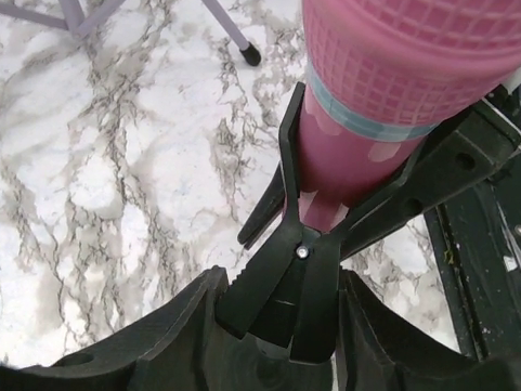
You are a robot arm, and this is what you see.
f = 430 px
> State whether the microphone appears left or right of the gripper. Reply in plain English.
The microphone? right.
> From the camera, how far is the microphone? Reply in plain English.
Looks like 8.4 cm.
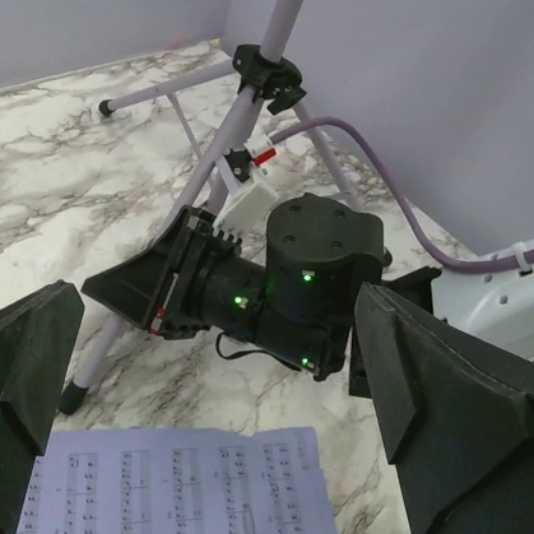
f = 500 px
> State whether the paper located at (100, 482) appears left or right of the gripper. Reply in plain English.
The paper? left.
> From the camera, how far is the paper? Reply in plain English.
Looks like 39.0 cm.
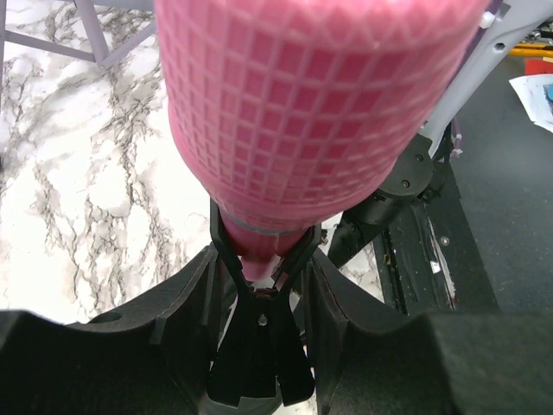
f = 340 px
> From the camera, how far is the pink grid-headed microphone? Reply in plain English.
Looks like 4.8 cm.
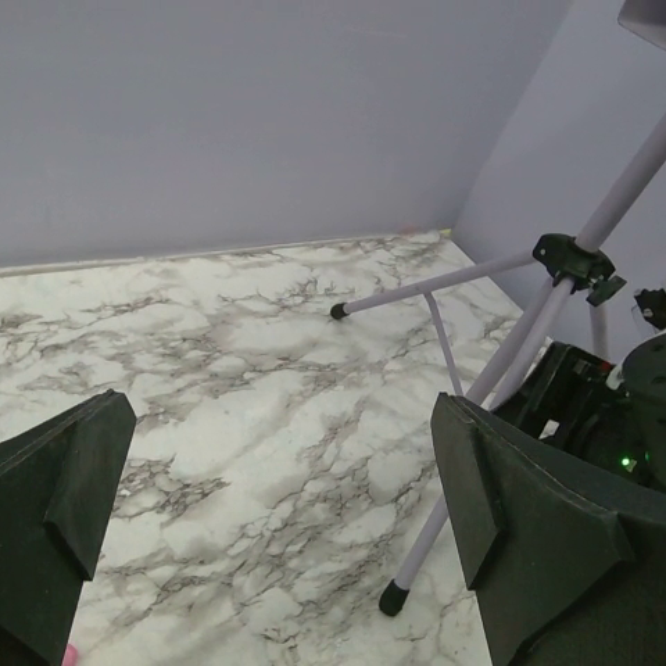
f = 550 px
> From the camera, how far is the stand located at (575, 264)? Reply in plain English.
Looks like 42.2 cm.
